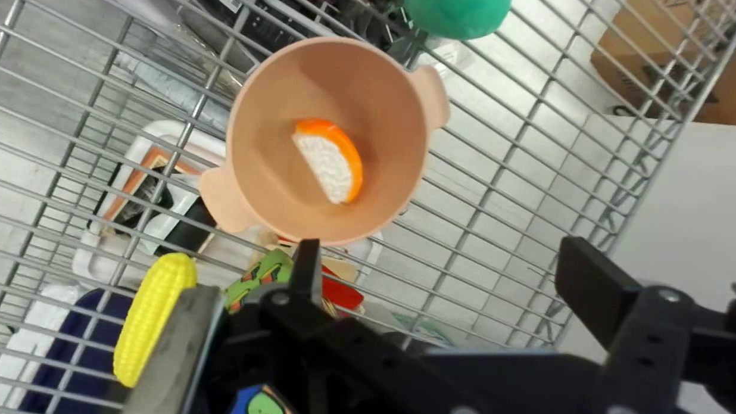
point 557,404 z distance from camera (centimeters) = 8.3
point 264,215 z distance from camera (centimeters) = 24.7
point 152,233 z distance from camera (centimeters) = 61.6
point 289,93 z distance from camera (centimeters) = 26.4
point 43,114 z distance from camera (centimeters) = 82.0
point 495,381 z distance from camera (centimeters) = 8.9
